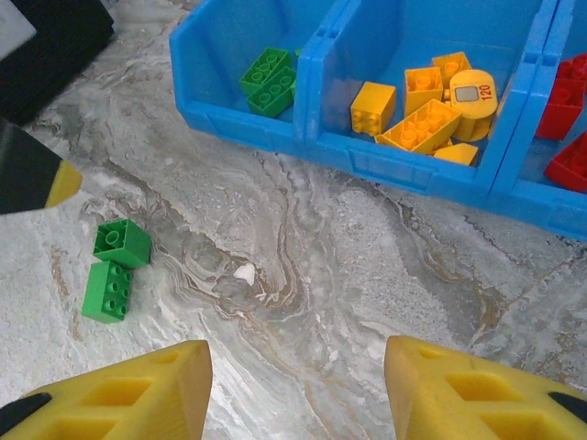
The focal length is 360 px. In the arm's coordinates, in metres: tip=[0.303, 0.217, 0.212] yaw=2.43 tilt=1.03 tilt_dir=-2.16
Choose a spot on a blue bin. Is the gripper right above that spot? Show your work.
Blue bin: pixel (523, 194)
Spot straight below the gripper: (354, 415)
Offset right in the picture ≈ 0.134 m
Offset up in the picture ≈ 0.125 m
Picture right, in the arm's axes = (cos(yaw), sin(yaw)) = (cos(2.43), sin(2.43)) = (-0.757, 0.653)
Picture up, in the arm's axes = (-sin(yaw), cos(yaw)) = (-0.653, -0.757)
Move = offset right × picture right + offset up × picture up = 0.134 × (-0.757, 0.653) + 0.125 × (-0.653, -0.757) = (-0.183, -0.007) m
New position = tip + move = (0.303, 0.217) + (-0.183, -0.007) = (0.120, 0.210) m
Distance to move = √((-0.183)² + (-0.007)²) = 0.183 m
Lined up (within 0.02 m)? 0.183 ≥ 0.02, so no
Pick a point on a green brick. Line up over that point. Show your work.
Green brick: pixel (273, 98)
Spot straight below the gripper: (354, 415)
Offset right in the picture ≈ -0.054 m
Offset up in the picture ≈ 0.311 m
Picture right, in the arm's axes = (cos(yaw), sin(yaw)) = (cos(2.43), sin(2.43)) = (-0.757, 0.653)
Picture up, in the arm's axes = (-sin(yaw), cos(yaw)) = (-0.653, -0.757)
Move = offset right × picture right + offset up × picture up = -0.054 × (-0.757, 0.653) + 0.311 × (-0.653, -0.757) = (-0.162, -0.271) m
New position = tip + move = (0.303, 0.217) + (-0.162, -0.271) = (0.141, -0.054) m
Distance to move = √((-0.162)² + (-0.271)²) = 0.316 m
Lined up before moving (within 0.02 m)? 0.316 ≥ 0.02, so no
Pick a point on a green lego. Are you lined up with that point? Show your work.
Green lego: pixel (123, 243)
Spot straight below the gripper: (354, 415)
Offset right in the picture ≈ -0.193 m
Offset up in the picture ≈ 0.143 m
Picture right, in the arm's axes = (cos(yaw), sin(yaw)) = (cos(2.43), sin(2.43)) = (-0.757, 0.653)
Picture up, in the arm's axes = (-sin(yaw), cos(yaw)) = (-0.653, -0.757)
Move = offset right × picture right + offset up × picture up = -0.193 × (-0.757, 0.653) + 0.143 × (-0.653, -0.757) = (0.053, -0.234) m
New position = tip + move = (0.303, 0.217) + (0.053, -0.234) = (0.356, -0.017) m
Distance to move = √(0.053² + (-0.234)²) = 0.240 m
Lined up (within 0.02 m)? 0.240 ≥ 0.02, so no
